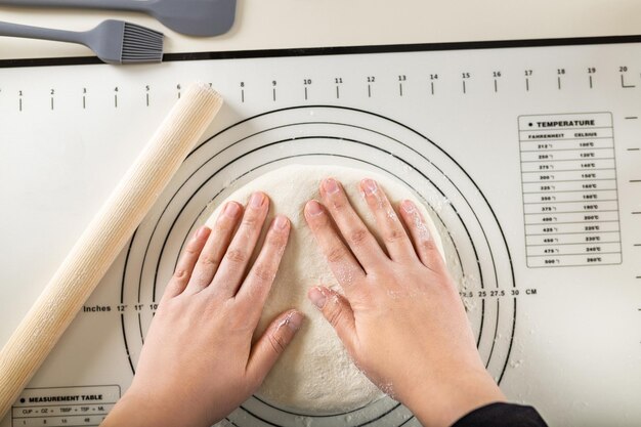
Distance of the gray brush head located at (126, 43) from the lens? approx. 65.1 centimeters
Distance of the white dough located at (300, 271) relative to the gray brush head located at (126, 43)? approx. 23.1 centimeters
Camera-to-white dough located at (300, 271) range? approx. 62.1 centimeters
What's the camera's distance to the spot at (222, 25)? approx. 65.4 centimeters
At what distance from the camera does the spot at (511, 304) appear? approx. 64.9 centimeters
